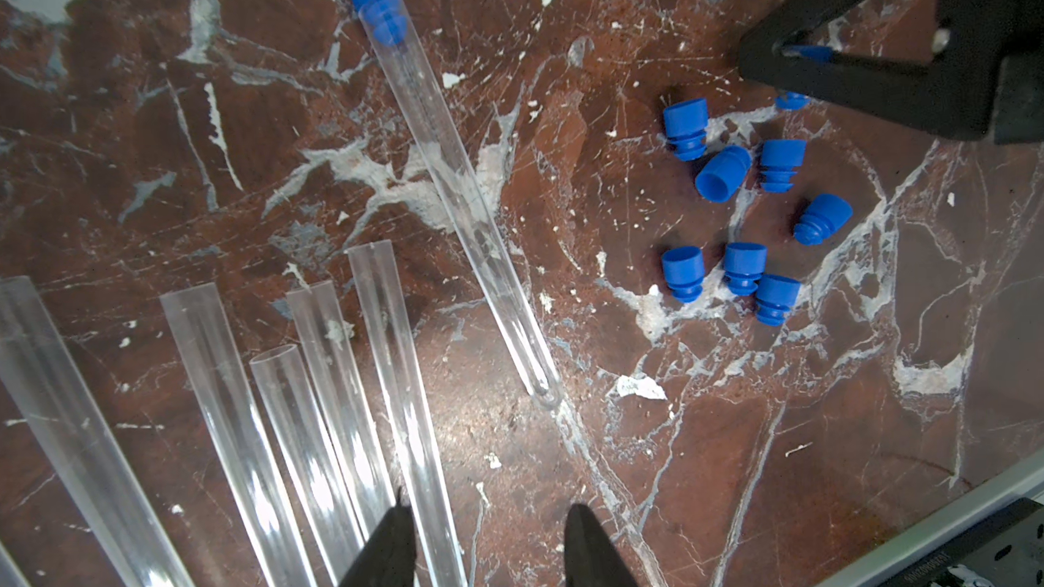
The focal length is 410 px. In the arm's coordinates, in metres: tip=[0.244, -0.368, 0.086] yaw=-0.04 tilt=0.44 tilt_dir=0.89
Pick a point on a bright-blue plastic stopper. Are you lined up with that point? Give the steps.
Bright-blue plastic stopper: pixel (745, 259)
Spot straight below the gripper: (439, 406)
Gap right in the picture ≈ 0.130 m
Gap up in the picture ≈ 0.053 m
Picture right, in the arm's axes = (cos(yaw), sin(yaw)) = (cos(-0.04), sin(-0.04)) = (0.999, -0.040)
Picture up, in the arm's axes = (-sin(yaw), cos(yaw)) = (0.040, 0.999)
Move = gap right × picture right + gap up × picture up = 0.130 × (0.999, -0.040) + 0.053 × (0.040, 0.999) = (0.132, 0.048) m
Goal = tip + move = (0.244, -0.368) + (0.132, 0.048) = (0.376, -0.320) m
Length of the move = √(0.132² + 0.048²) = 0.140 m
Lined up (within 0.02 m)? 0.140 ≥ 0.02, so no
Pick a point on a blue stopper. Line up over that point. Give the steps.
Blue stopper: pixel (827, 213)
Spot straight below the gripper: (439, 406)
Gap right in the picture ≈ 0.174 m
Gap up in the picture ≈ 0.072 m
Picture right, in the arm's axes = (cos(yaw), sin(yaw)) = (cos(-0.04), sin(-0.04)) = (0.999, -0.040)
Picture up, in the arm's axes = (-sin(yaw), cos(yaw)) = (0.040, 0.999)
Move = gap right × picture right + gap up × picture up = 0.174 × (0.999, -0.040) + 0.072 × (0.040, 0.999) = (0.177, 0.065) m
Goal = tip + move = (0.244, -0.368) + (0.177, 0.065) = (0.421, -0.303) m
Length of the move = √(0.177² + 0.065²) = 0.189 m
Lined up already (within 0.02 m)? 0.189 ≥ 0.02, so no
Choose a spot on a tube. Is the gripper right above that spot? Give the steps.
Tube: pixel (2, 307)
Spot straight below the gripper: (439, 406)
Gap right in the picture ≈ -0.132 m
Gap up in the picture ≈ 0.044 m
Picture right, in the arm's axes = (cos(yaw), sin(yaw)) = (cos(-0.04), sin(-0.04)) = (0.999, -0.040)
Picture up, in the arm's axes = (-sin(yaw), cos(yaw)) = (0.040, 0.999)
Move = gap right × picture right + gap up × picture up = -0.132 × (0.999, -0.040) + 0.044 × (0.040, 0.999) = (-0.130, 0.049) m
Goal = tip + move = (0.244, -0.368) + (-0.130, 0.049) = (0.114, -0.319) m
Length of the move = √((-0.130)² + 0.049²) = 0.139 m
Lined up (within 0.02 m)? 0.139 ≥ 0.02, so no
